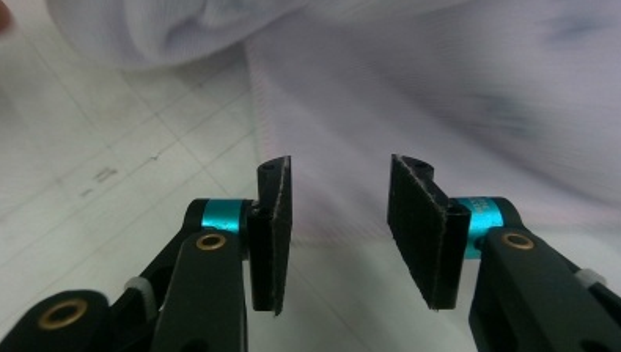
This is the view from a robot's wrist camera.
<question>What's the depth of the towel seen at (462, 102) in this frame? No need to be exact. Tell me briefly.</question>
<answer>The camera sees the towel seen at (462, 102) at a depth of 0.14 m.</answer>
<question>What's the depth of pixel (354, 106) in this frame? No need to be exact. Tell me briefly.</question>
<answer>The camera sees pixel (354, 106) at a depth of 0.14 m.</answer>
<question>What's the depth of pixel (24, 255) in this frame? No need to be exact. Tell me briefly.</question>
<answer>The camera sees pixel (24, 255) at a depth of 0.12 m.</answer>
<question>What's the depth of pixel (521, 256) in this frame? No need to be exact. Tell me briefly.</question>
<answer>The camera sees pixel (521, 256) at a depth of 0.06 m.</answer>
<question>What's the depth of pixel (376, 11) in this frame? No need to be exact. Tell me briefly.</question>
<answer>The camera sees pixel (376, 11) at a depth of 0.17 m.</answer>
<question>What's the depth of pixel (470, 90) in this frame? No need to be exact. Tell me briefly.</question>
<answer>The camera sees pixel (470, 90) at a depth of 0.14 m.</answer>
